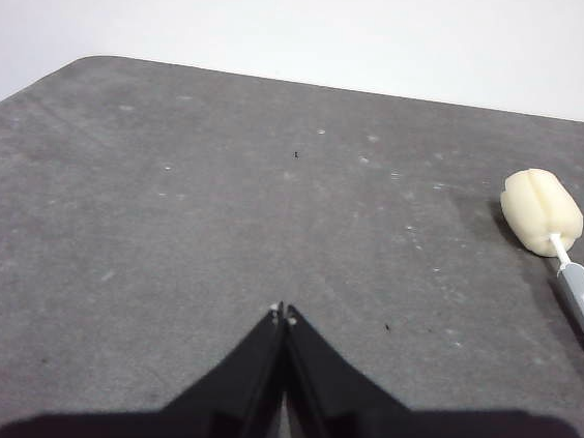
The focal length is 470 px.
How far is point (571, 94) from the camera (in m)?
0.725
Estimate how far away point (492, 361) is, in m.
0.288
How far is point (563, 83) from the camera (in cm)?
71.7
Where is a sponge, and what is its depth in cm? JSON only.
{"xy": [538, 207], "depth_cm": 38.4}
